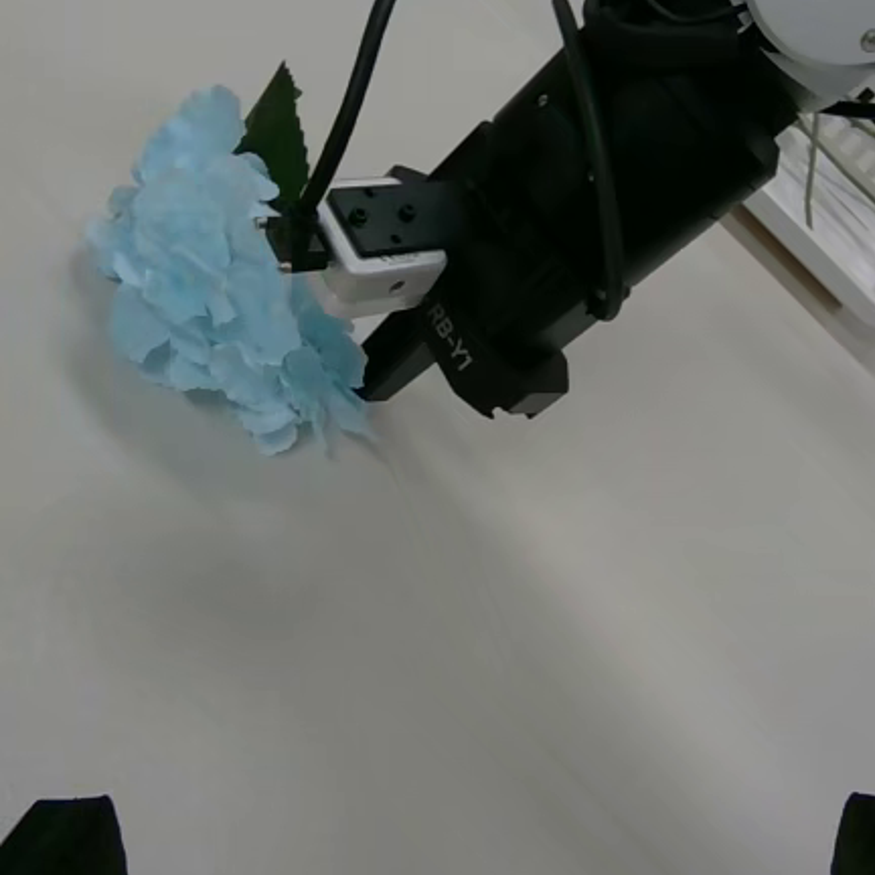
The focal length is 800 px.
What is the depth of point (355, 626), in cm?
34.8
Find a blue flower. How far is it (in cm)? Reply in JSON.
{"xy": [193, 276], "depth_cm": 34.2}
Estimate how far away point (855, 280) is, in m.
0.664
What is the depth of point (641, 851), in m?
0.358
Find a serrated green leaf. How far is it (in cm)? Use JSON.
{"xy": [274, 128], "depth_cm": 35.2}
